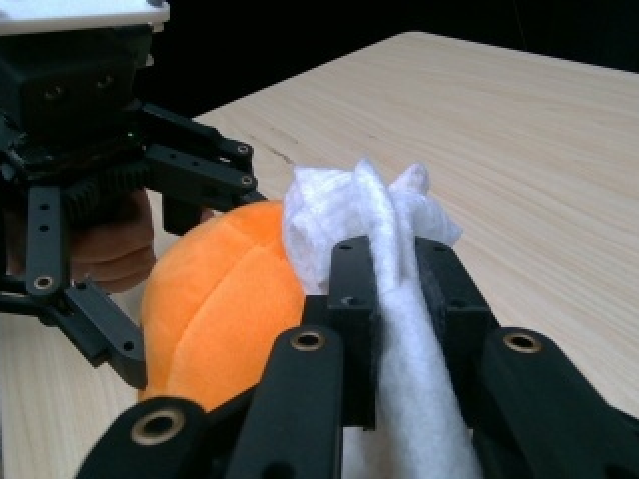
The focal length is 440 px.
How far is it from the white wipe seen at (372, 240) over to pixel (504, 324) in inches?
Answer: 6.6
Determine whether pixel (504, 324) is positioned farther from the camera than the orange toy seen at (214, 308). (Y/N)
Answer: Y
How much farther into the scene does pixel (26, 222) lie than the white wipe seen at (372, 240) in inches?
Answer: 3.0
Can you see whether pixel (192, 308) or pixel (576, 280) is farther from the camera?
Answer: pixel (576, 280)
